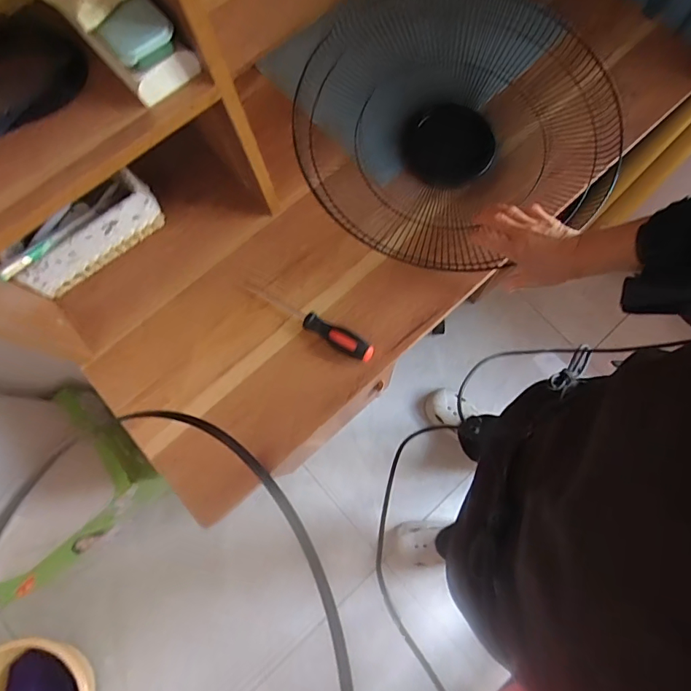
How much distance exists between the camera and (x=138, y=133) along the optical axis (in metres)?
0.420

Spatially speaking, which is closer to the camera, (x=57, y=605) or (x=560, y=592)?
(x=560, y=592)

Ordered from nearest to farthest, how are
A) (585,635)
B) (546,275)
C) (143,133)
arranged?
(585,635) → (143,133) → (546,275)

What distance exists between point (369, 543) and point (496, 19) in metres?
1.193

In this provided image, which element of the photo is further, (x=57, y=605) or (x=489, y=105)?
(x=57, y=605)

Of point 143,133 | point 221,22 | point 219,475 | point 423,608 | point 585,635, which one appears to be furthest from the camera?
point 423,608

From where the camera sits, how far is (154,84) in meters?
0.405

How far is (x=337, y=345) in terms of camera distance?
60.1 centimetres

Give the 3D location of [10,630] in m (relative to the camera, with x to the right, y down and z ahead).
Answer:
(-0.794, 0.675, 1.207)

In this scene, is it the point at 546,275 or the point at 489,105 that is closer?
the point at 546,275

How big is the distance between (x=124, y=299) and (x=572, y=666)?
0.661 m

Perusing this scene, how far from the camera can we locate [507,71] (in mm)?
683

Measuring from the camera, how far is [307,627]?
1221mm

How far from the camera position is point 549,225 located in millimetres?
532

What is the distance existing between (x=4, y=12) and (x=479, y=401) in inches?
45.48

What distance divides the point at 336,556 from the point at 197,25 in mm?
1177

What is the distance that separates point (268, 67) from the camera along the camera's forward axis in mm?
729

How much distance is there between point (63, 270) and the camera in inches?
23.83

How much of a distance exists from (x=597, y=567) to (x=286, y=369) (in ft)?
1.366

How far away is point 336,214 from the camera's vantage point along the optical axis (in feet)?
2.046

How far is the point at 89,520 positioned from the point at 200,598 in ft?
1.395

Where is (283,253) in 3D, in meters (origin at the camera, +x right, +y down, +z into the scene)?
(-0.090, -0.138, 0.688)

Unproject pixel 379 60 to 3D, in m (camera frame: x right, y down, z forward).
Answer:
(0.052, -0.431, 0.679)
